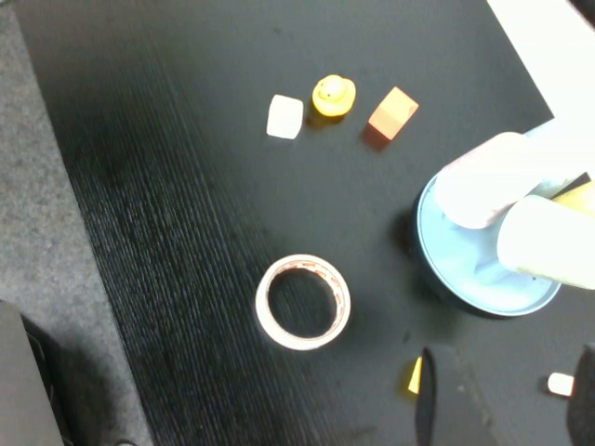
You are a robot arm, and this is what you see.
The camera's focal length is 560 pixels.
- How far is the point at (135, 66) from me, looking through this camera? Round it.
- about 61 centimeters
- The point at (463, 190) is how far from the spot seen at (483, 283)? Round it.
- about 12 centimeters
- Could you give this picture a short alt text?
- A dark tabletop seen from above with a roll of tape, a yellow rubber duck, small blocks and a filled light blue bowl.
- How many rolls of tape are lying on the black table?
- There is one roll of tape on the table.
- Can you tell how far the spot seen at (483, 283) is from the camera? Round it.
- about 63 centimeters
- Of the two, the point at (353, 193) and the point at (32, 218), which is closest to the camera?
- the point at (353, 193)
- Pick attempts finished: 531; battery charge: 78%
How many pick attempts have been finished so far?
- 531 pick attempts have been finished.
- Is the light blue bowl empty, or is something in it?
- It has things in it.
